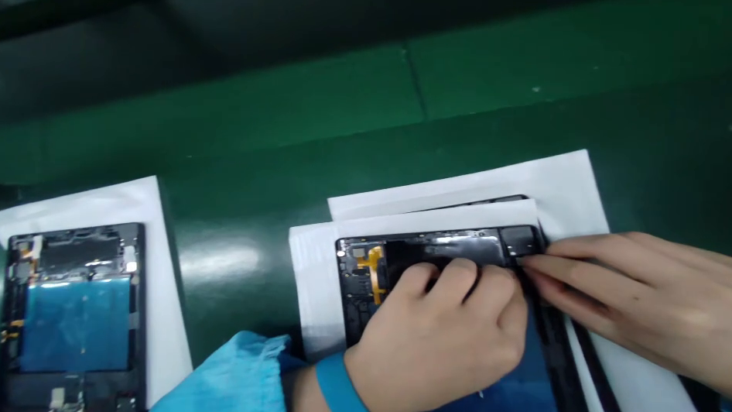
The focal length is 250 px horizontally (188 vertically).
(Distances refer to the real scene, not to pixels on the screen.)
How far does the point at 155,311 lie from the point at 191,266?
2.46 inches

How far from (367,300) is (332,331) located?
0.044 meters

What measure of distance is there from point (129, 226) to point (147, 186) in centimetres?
5.6

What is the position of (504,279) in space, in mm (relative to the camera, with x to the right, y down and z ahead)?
(82, 58, 156)

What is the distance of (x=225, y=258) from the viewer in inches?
8.77

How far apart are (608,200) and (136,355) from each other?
18.05 inches

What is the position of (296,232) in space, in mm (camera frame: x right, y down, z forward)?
(-64, 32, 219)

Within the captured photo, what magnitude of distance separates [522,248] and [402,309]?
0.380 ft

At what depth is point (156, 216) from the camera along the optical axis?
9.01 inches

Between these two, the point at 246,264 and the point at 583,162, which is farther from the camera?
the point at 246,264

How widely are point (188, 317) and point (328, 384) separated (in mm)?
160

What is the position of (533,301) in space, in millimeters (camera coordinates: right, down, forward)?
(124, 94, 194)

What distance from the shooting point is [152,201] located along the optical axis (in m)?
0.233

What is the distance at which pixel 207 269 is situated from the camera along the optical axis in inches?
8.70

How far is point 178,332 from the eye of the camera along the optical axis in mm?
204

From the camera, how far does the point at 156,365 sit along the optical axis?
19.9 cm

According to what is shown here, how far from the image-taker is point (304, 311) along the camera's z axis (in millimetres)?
202

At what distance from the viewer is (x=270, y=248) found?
0.732 ft

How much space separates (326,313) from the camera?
199 millimetres
